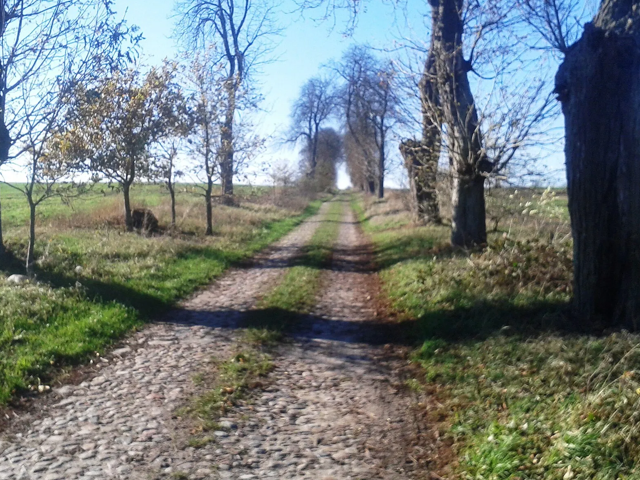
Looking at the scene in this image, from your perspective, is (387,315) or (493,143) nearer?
(387,315)

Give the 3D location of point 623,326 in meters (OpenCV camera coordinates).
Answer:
(3.34, 0.94, 7.22)

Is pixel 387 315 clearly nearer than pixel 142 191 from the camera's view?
Yes

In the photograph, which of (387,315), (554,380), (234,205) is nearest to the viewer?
(554,380)

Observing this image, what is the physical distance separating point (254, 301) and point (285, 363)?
3.61m

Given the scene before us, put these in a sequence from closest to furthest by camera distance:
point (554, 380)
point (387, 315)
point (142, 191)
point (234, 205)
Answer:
point (554, 380), point (387, 315), point (142, 191), point (234, 205)

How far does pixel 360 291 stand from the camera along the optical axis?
12.9 metres

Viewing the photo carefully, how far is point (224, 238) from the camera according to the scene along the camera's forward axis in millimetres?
21038

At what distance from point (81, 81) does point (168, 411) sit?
277 inches

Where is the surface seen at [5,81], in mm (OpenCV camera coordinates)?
(-5324, -2690, 10504)

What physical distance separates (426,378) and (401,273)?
616cm

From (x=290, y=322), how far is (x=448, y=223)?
12113 millimetres

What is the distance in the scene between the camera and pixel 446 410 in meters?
6.47

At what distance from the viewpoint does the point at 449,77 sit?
1447 cm

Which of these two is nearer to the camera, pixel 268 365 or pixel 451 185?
pixel 268 365

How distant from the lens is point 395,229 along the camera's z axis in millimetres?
22723

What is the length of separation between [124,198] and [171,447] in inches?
664

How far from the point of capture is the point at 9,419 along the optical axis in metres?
5.91

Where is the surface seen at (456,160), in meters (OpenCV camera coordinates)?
(3.12, -1.83, 14.73)

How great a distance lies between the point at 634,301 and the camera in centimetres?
725

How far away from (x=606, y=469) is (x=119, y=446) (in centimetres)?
374

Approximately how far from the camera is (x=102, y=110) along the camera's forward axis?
53.3 ft

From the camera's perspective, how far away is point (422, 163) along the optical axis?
1738cm
